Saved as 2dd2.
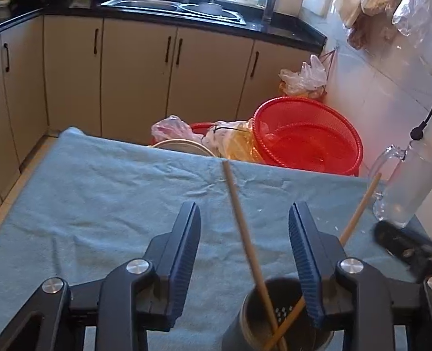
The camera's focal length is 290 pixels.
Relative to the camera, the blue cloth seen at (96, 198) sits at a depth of 16 inches.
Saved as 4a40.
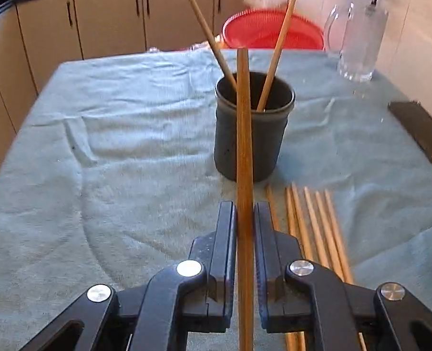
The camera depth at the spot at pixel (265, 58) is 22 inches.
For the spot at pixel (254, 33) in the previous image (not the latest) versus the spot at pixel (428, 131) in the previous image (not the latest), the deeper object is the spot at pixel (254, 33) in the previous image (not the latest).
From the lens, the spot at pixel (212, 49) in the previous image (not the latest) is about 50 inches away.
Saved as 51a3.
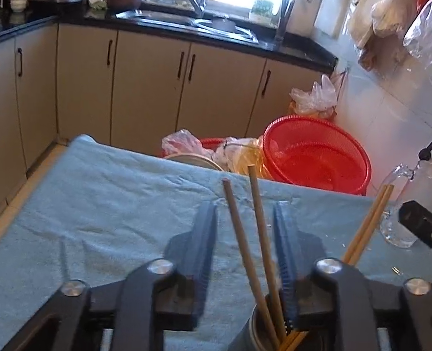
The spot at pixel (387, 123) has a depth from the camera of 32 inches.
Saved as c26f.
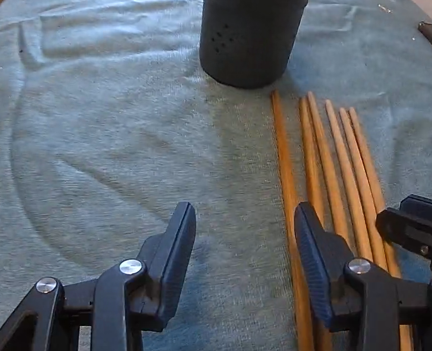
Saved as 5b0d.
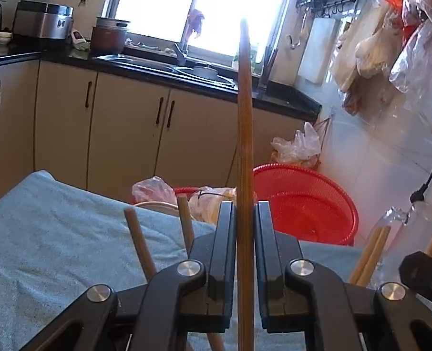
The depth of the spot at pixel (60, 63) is 48 inches.
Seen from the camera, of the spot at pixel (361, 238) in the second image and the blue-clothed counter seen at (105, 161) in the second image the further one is the blue-clothed counter seen at (105, 161) in the second image.
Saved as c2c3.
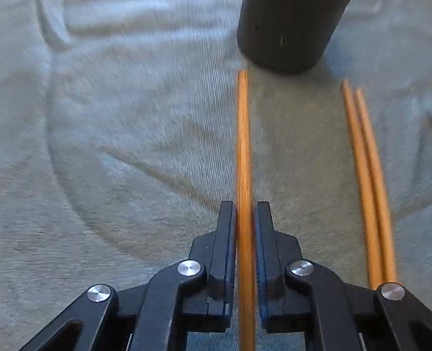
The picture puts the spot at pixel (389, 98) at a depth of 8 inches.
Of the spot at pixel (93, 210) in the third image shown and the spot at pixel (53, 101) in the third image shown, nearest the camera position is the spot at pixel (93, 210) in the third image shown.
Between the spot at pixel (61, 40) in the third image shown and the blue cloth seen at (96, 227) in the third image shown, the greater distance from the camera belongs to the spot at pixel (61, 40) in the third image shown.
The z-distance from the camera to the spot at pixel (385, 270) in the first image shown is 15 inches.
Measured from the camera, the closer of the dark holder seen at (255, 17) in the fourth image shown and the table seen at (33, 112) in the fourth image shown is the dark holder.
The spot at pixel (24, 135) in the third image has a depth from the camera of 47 inches.
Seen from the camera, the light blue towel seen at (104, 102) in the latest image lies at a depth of 8 inches.
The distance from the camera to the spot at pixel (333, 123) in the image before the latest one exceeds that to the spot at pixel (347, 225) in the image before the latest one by 16 inches.
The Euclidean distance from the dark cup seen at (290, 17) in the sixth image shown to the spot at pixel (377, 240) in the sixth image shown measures 6 inches.
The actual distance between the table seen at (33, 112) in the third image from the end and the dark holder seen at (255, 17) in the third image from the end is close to 7 inches.
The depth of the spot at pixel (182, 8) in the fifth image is 66 inches.
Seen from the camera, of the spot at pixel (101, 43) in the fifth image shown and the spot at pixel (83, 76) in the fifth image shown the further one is the spot at pixel (101, 43) in the fifth image shown.
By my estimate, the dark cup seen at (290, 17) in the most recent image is 6 inches from the camera.
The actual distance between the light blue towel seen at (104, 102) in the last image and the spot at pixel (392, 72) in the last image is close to 10 inches.
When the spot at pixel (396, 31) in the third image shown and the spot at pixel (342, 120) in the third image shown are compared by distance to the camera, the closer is the spot at pixel (396, 31) in the third image shown.
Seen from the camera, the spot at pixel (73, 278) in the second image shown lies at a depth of 9 inches.
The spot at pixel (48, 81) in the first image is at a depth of 53 inches.
